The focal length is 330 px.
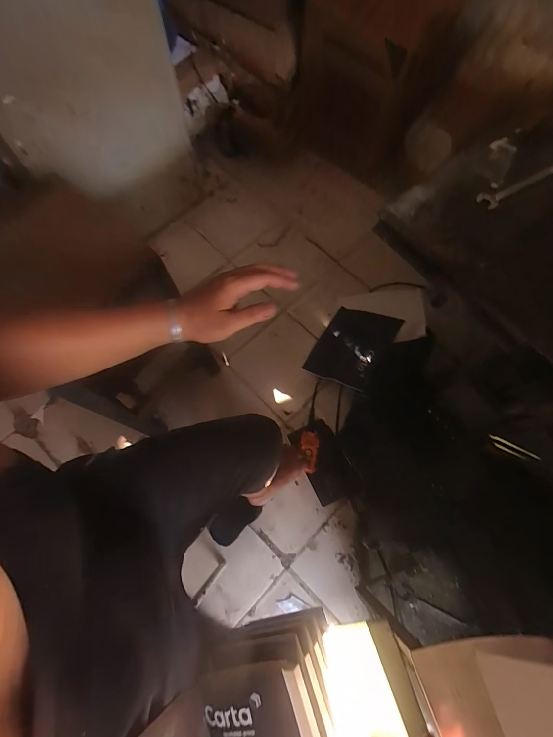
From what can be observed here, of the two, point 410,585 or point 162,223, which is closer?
point 410,585

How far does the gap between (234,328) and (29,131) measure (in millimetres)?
836

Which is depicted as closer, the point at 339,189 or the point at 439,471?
the point at 439,471

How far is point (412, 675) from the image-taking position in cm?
42.4

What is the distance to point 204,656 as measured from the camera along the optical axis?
46.0 centimetres

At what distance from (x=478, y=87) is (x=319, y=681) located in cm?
123.0

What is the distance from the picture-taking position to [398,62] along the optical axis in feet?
3.015

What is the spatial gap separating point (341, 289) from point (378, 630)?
0.983m

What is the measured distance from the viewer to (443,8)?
0.837m

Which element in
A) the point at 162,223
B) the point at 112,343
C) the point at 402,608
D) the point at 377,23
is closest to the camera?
the point at 112,343

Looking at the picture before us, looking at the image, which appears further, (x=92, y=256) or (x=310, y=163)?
(x=310, y=163)

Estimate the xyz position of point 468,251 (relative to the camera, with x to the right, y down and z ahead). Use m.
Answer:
(0.227, -0.136, 0.391)

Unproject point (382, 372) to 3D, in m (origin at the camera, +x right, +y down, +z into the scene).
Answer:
(0.318, 0.015, 0.984)

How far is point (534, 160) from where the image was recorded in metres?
0.433

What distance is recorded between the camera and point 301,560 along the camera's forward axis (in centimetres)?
92.0

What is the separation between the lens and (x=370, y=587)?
66.6cm

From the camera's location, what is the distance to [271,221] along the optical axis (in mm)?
1232

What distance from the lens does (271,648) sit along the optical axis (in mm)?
436

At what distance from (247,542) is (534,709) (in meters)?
0.725

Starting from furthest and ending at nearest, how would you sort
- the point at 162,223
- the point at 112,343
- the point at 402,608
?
the point at 162,223 → the point at 402,608 → the point at 112,343

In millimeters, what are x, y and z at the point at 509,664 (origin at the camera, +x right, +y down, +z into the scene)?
(244, 311, 325)

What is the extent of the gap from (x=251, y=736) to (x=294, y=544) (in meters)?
0.547

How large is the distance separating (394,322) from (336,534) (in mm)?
666
